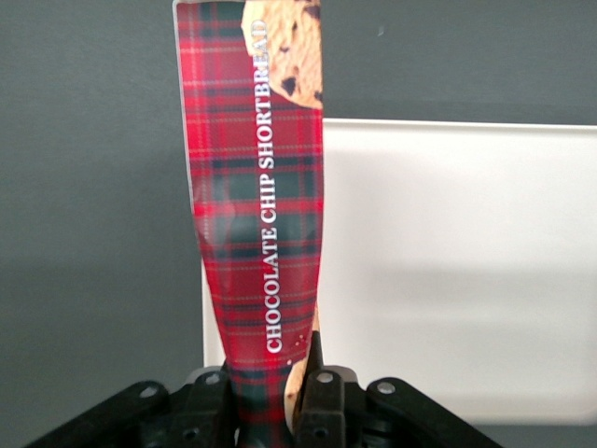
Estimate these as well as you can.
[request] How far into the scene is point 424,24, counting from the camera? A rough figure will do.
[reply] 12 in.
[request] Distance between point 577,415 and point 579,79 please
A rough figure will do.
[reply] 13 in.
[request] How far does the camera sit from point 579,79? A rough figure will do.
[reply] 12 in.
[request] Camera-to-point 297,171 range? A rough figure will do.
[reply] 4 in.
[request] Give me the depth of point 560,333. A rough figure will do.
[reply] 14 in.
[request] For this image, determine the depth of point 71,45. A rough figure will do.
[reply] 12 in.
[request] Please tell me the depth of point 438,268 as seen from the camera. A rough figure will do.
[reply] 13 in.
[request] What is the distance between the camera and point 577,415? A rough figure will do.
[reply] 14 in.
